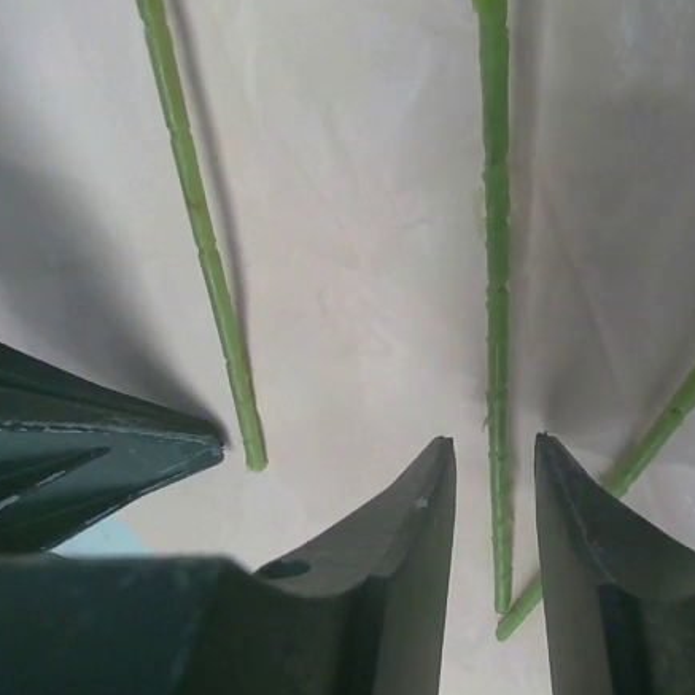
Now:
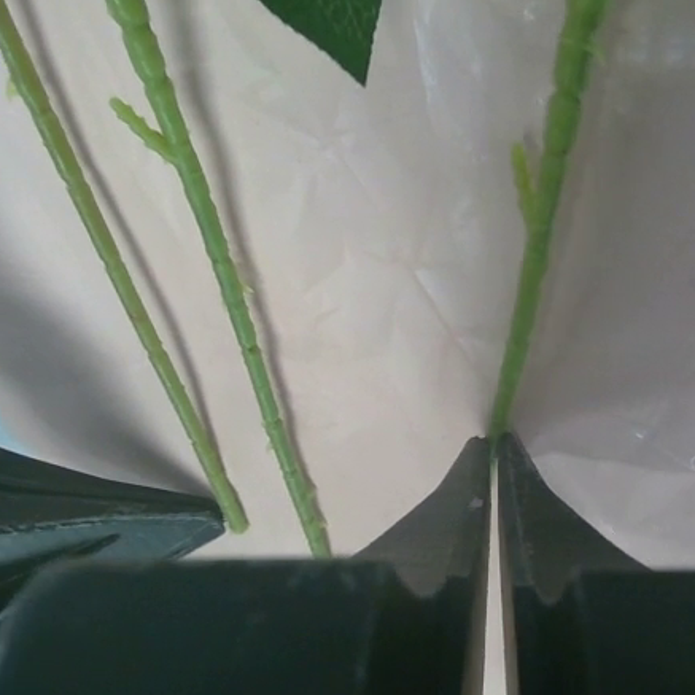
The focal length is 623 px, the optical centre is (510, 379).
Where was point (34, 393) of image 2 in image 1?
[15, 283]
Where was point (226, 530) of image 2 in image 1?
[227, 460]
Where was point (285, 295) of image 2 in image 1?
[370, 194]
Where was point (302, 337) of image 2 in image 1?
[379, 248]
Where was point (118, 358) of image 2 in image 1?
[135, 251]
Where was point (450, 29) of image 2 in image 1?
out of view
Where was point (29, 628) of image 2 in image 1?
on the gripper
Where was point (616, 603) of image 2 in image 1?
on the gripper
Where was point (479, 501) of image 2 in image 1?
on the gripper
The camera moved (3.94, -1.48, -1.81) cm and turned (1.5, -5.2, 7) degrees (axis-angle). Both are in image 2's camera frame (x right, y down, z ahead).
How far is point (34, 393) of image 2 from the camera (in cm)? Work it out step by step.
In image 1: (15, 283)
Lens distortion: too large to triangulate
Depth by eye ≈ 26.8 cm
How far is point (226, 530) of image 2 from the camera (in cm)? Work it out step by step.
In image 1: (227, 460)
Lens distortion: small
With the camera's turn undone = (227, 460) rotated by (-1.5, 5.2, -7) degrees = (304, 503)
Shift in x = 304 - 226 = 78 px
Pixels from centre = 304 - 510 = -206 px
Depth = (focal length · move right - pixels from centre · move ahead) / shift = (623 · 3.94 - (-206) · (-1.81)) / 78 = (2454.62 - 372.86) / 78 = 2081.76 / 78 = 26.7 cm
